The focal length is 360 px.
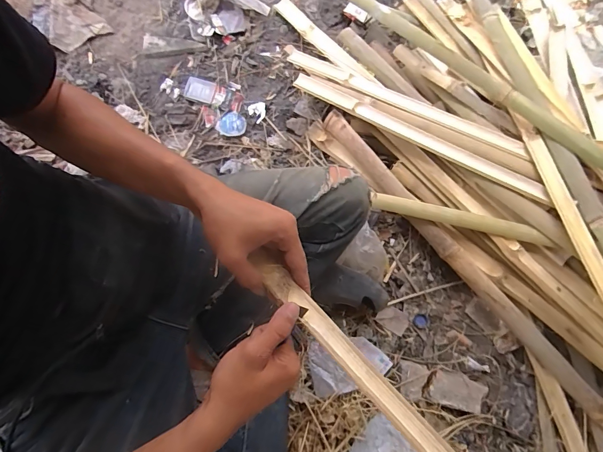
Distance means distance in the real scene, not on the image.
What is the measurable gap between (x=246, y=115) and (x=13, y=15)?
0.570 metres

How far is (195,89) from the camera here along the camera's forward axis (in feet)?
2.812

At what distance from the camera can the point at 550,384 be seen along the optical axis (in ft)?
2.377

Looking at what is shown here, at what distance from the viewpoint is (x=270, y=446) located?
0.562 meters

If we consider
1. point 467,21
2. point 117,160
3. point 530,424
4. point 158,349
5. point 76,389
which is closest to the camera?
point 117,160

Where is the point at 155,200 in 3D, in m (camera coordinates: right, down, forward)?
(-0.211, -0.037, 0.513)

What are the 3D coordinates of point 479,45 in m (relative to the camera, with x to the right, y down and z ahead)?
(0.432, -0.439, 0.860)

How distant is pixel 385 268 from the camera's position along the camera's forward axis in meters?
0.795

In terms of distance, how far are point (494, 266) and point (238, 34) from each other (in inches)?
32.28

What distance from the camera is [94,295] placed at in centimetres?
42.0

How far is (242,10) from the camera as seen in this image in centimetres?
93.0

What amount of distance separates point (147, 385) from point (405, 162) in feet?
2.155

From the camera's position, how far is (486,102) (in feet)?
2.597

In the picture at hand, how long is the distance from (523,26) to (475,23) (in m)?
0.277

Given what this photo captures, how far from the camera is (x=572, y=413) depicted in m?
0.710

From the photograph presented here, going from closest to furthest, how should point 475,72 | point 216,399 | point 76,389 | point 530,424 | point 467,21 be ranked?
point 216,399, point 76,389, point 530,424, point 475,72, point 467,21

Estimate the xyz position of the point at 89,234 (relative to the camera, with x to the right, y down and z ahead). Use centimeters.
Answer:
(-25.1, 1.0, 42.0)

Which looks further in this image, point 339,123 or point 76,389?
point 339,123

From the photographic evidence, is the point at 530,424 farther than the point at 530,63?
No

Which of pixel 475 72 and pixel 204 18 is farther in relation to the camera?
pixel 204 18

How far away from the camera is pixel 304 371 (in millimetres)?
702

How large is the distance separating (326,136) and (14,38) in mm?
596

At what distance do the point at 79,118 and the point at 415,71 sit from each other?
2.399ft
